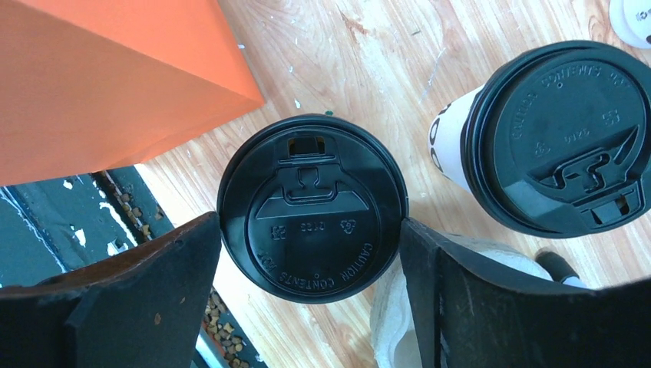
Prompt: Hey, how wide's the black lid @ (312, 198) in millimeters?
Response: Maybe 80 millimeters.

